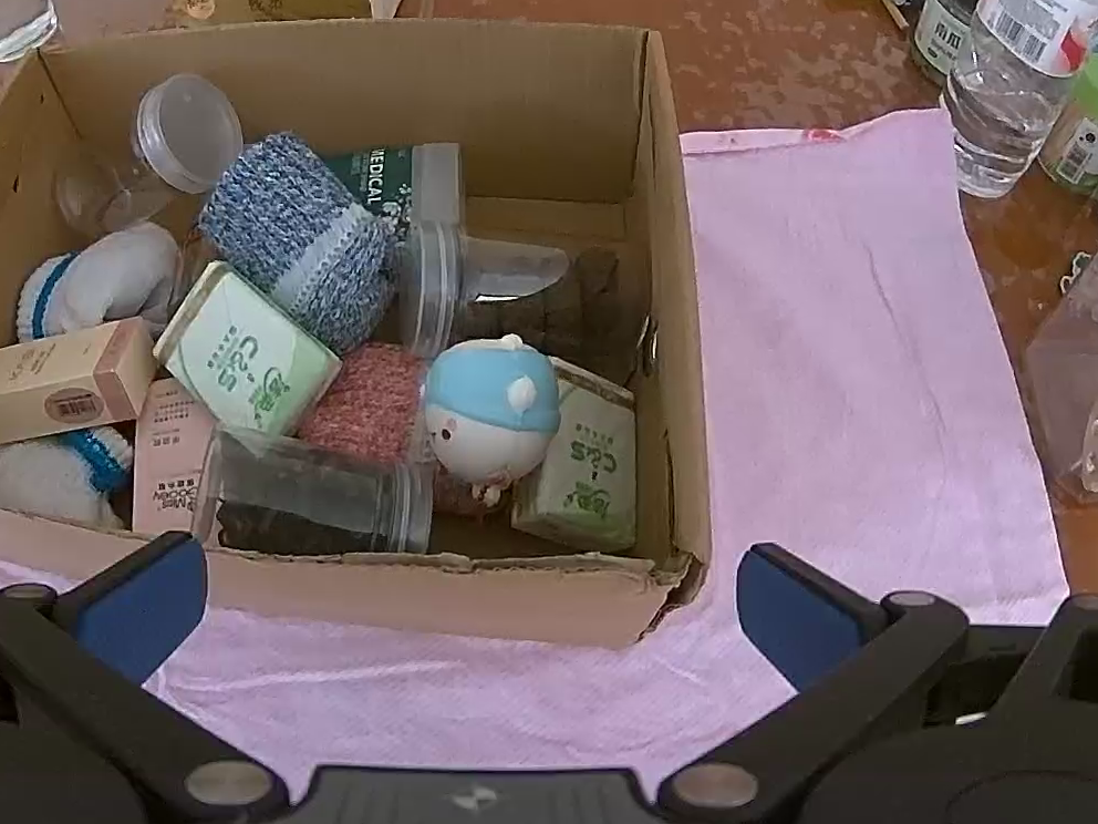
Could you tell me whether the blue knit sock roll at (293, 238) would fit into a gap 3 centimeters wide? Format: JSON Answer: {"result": false}
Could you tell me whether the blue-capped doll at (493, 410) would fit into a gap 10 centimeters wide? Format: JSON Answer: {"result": true}
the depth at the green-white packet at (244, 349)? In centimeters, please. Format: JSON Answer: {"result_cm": 29.4}
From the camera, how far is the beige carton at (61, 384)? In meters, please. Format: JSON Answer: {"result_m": 0.290}
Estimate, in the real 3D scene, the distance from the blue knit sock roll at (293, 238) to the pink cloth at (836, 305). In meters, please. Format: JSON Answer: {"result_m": 0.244}
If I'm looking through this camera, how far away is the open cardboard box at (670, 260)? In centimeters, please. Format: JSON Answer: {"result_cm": 26.6}
